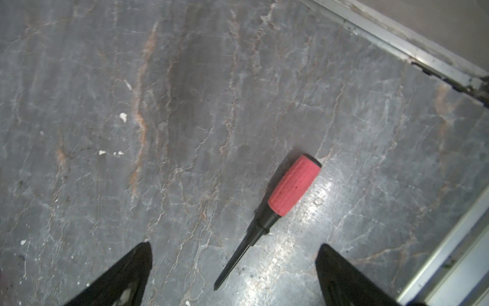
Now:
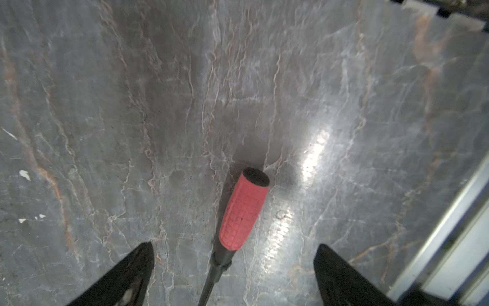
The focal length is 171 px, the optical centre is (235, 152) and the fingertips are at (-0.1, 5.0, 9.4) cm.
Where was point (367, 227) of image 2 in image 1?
[386, 230]
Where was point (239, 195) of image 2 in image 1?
[298, 169]
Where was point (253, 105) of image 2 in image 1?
[317, 112]
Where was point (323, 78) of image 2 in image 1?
[371, 107]
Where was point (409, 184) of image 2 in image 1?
[423, 201]
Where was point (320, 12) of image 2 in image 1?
[376, 66]
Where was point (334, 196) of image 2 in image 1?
[363, 196]
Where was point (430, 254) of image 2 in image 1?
[434, 269]
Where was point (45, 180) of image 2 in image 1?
[137, 125]
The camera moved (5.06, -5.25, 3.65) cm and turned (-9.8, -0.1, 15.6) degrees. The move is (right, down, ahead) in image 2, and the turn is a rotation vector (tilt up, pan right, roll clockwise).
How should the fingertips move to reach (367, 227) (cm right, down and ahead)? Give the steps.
In image 1: (386, 230)
Lens distortion: small
With the camera's turn undone = (386, 230) rotated by (9.8, 0.1, -15.6) degrees = (391, 157)
Parallax in y = 157 − 227 = -70 px
Pixels from centre = 157 − 152 = 5 px
Depth = (focal length × move down − pixels from centre × move ahead) ÷ parallax = (171 × (-5.25) − 5 × 3.65) ÷ (-70) = (-897.75 − 18.25) ÷ (-70) = -916 ÷ (-70) = 13.1 cm
Right of the camera ≈ 10.2 cm
Down from the camera ≈ 5.4 cm
From the fingertips = (right, down, depth) − fingertips = (10.2, 5.4, 13.1) − (-0.1, 5.0, 9.4) = (10.3, 0.4, 3.7) cm
If I closed now, would that point be between the fingertips? no
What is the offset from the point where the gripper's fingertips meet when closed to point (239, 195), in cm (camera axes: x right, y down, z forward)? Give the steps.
In image 1: (298, 169)
Lens distortion: small
With the camera's turn undone = (298, 169) rotated by (9.8, 0.1, -15.6) degrees = (297, 122)
Parallax in y = 122 − 195 = -73 px
Pixels from centre = 122 − 152 = -30 px
Depth = (focal length × move down − pixels from centre × move ahead) ÷ parallax = (171 × (-5.25) − (-30) × 3.65) ÷ (-73) = (-897.75 − (-109.5)) ÷ (-73) = -788.25 ÷ (-73) = 10.8 cm
Right of the camera = (x − centre x) × depth ÷ focal length = (239 − 235) × 10.8 ÷ 171 = 0.3 cm
Down from the camera = (y − centre y) × depth ÷ focal length = (195 − 152) × 10.8 ÷ 171 = 2.7 cm
From the fingertips = (right, down, depth) − fingertips = (0.3, 2.7, 10.8) − (-0.1, 5.0, 9.4) = (0.4, -2.3, 1.4) cm
If I closed now, would that point be between the fingertips? no
